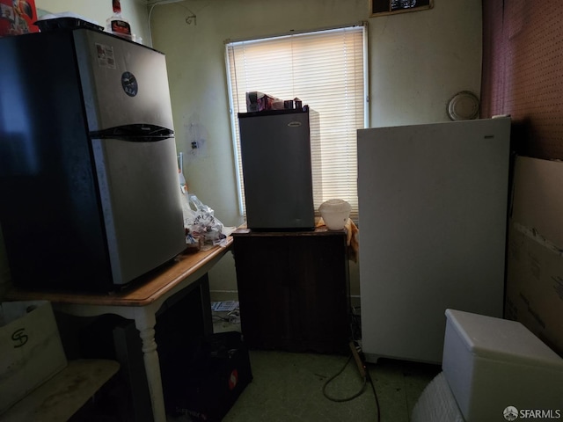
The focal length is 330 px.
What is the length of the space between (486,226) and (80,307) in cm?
198

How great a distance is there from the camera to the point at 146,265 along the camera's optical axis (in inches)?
59.3

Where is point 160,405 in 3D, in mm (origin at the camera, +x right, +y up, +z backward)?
(-526, -847, -1448)

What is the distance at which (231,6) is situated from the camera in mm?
2553

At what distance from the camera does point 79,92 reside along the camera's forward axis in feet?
4.12

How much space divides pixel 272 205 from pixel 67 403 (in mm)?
1369

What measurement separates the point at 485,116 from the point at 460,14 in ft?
2.33

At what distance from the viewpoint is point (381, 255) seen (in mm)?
1888

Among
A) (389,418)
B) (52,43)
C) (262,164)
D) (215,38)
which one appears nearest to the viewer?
(52,43)

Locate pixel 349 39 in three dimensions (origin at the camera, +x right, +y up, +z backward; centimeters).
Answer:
(50, 125, -242)

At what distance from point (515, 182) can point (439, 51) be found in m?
1.18

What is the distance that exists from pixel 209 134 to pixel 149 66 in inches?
49.2

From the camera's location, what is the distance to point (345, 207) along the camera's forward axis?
207cm

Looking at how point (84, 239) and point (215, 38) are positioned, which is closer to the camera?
point (84, 239)

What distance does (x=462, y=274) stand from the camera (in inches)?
70.5

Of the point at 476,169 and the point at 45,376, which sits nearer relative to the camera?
the point at 45,376

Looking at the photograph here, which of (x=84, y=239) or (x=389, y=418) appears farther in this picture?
(x=389, y=418)

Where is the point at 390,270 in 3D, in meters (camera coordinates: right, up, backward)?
(0.62, -0.34, -1.89)

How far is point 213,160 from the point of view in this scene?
111 inches

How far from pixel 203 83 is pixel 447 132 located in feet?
6.23

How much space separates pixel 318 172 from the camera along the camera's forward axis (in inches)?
97.5

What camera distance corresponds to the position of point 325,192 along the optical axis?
268 cm

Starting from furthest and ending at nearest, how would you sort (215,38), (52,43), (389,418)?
1. (215,38)
2. (389,418)
3. (52,43)
